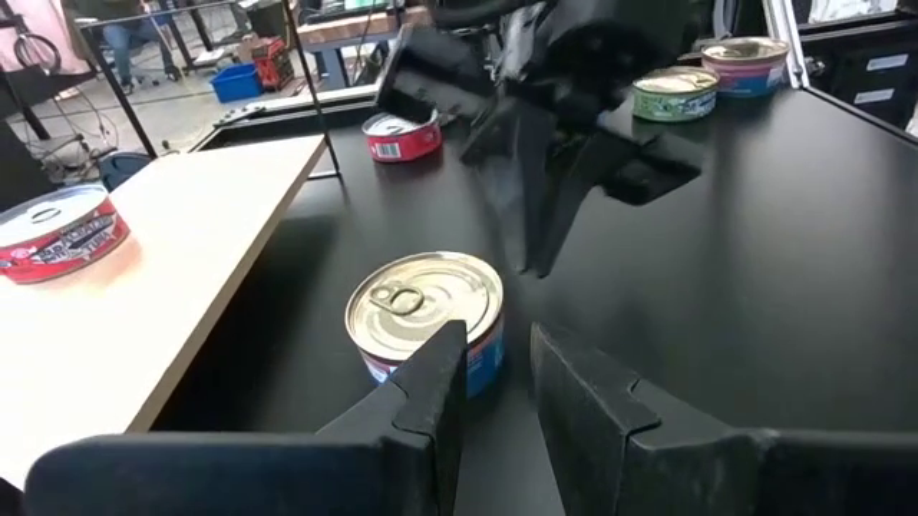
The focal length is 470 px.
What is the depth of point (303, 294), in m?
0.34
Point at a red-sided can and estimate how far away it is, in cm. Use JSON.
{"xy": [403, 141], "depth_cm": 50.1}
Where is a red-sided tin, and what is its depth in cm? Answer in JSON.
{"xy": [62, 228], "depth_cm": 32.8}
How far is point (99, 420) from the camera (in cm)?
21.6
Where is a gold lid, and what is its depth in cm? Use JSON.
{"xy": [680, 79], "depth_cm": 51.1}
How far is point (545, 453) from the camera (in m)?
0.21
